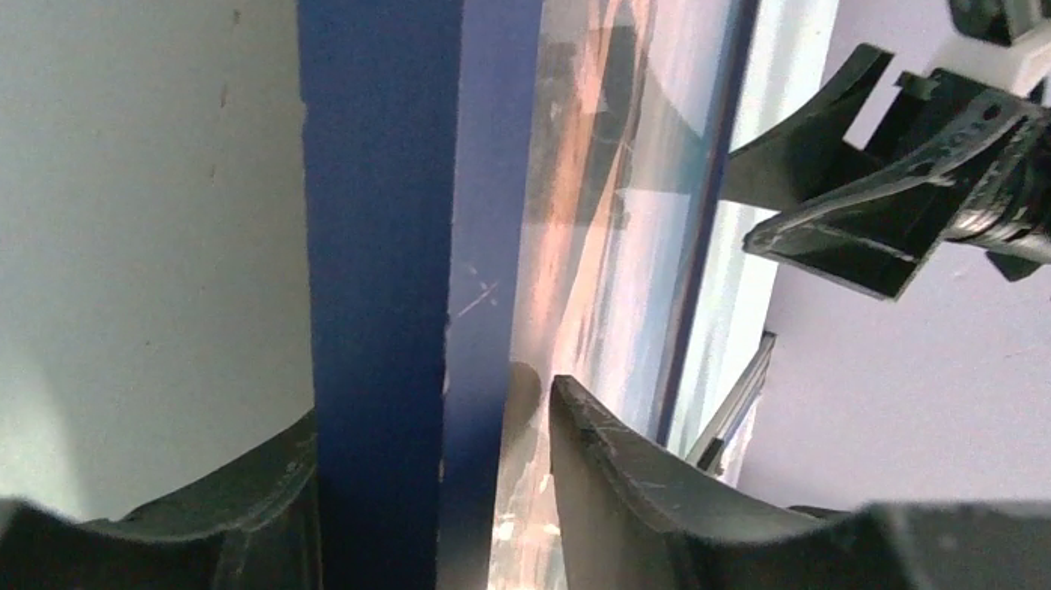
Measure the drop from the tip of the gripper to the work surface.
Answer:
0.041 m
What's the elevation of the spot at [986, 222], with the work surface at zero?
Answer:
0.142 m
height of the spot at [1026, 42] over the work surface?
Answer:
0.130 m
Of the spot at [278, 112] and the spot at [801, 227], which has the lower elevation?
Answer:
the spot at [278, 112]
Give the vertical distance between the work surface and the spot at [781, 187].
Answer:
0.041 m
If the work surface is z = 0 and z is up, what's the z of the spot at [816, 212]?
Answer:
0.073 m
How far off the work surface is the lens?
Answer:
0.116 m
